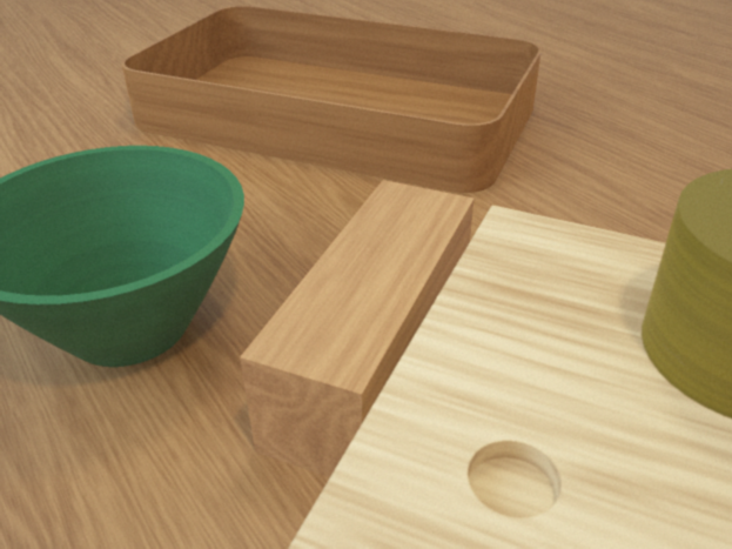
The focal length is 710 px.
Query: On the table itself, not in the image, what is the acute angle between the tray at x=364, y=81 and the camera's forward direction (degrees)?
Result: 67 degrees
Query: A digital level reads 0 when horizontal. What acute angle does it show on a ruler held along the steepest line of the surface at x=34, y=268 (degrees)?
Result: 61 degrees
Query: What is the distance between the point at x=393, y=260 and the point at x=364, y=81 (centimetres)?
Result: 27 cm
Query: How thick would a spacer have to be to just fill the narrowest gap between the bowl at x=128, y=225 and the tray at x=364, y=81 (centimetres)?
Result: 10 cm
